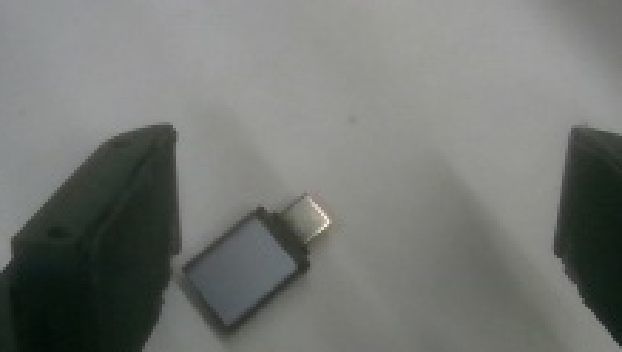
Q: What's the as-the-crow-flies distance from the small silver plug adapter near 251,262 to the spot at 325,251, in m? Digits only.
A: 0.016
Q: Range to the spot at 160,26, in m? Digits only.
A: 0.129
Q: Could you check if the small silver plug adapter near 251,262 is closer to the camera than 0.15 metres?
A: Yes
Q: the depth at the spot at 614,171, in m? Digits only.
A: 0.082
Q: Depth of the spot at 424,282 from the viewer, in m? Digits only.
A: 0.118
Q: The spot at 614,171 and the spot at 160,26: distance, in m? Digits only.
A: 0.092
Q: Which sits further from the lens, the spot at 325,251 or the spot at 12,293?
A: spot at 325,251
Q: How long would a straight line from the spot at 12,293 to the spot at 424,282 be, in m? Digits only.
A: 0.076
